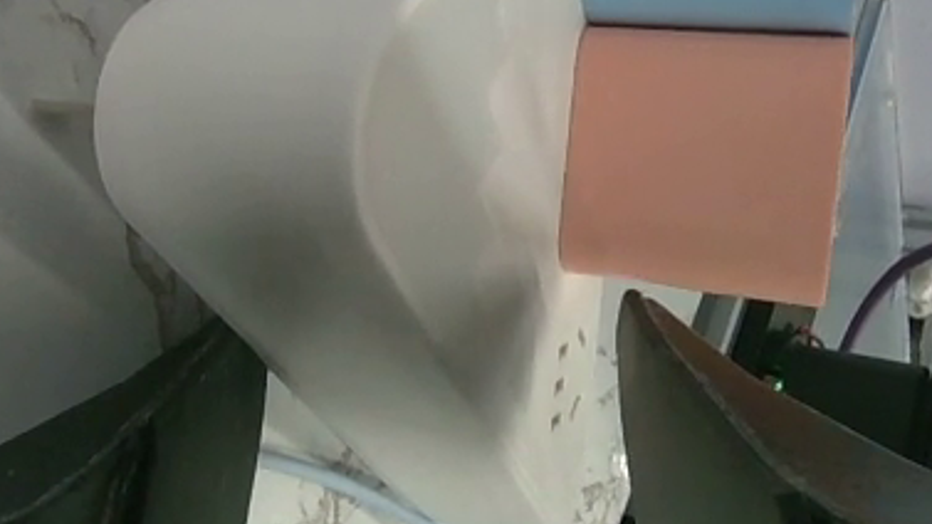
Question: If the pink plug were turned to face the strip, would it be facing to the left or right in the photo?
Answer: left

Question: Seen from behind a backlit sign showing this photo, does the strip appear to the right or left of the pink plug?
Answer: right

